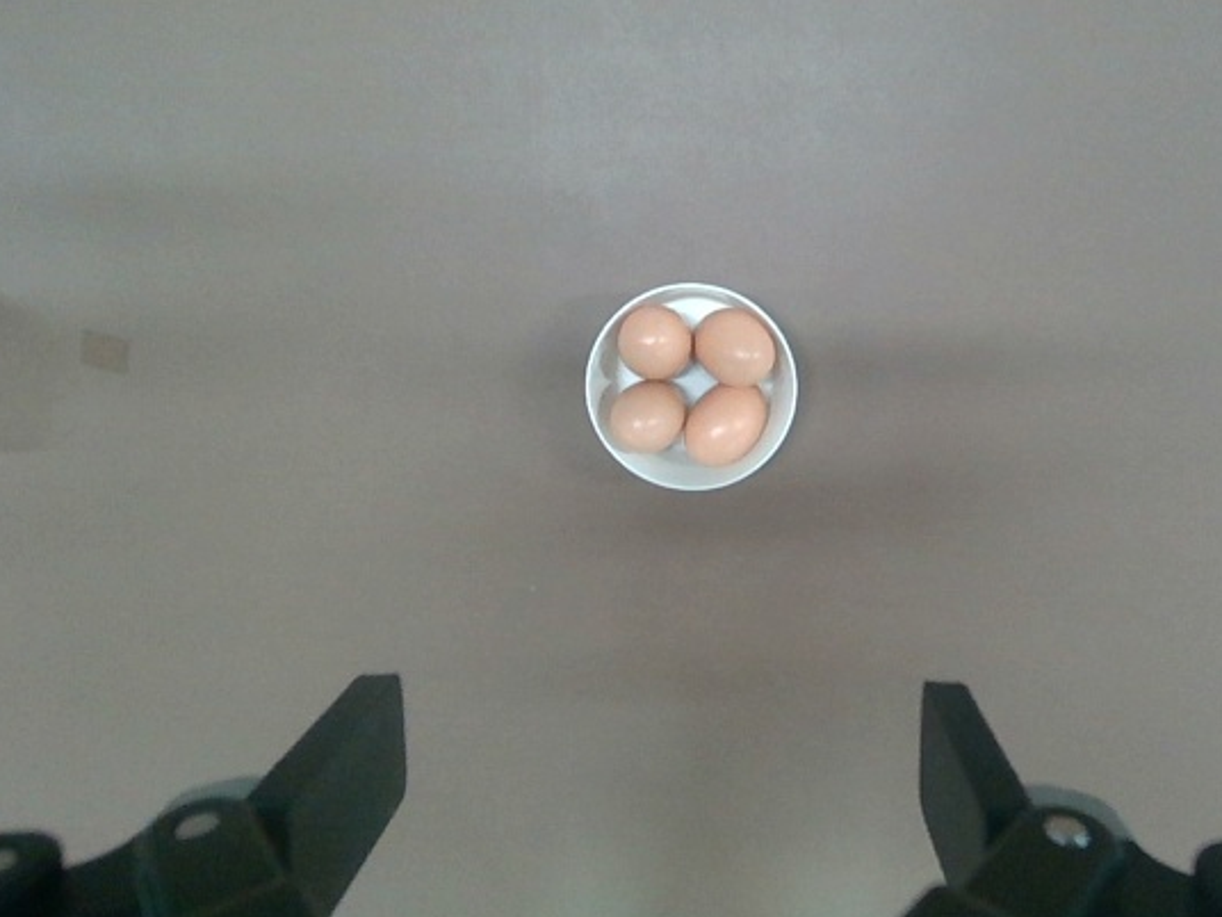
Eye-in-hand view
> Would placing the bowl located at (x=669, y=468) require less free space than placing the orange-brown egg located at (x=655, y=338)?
no
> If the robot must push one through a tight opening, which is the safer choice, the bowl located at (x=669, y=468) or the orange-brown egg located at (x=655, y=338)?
the orange-brown egg
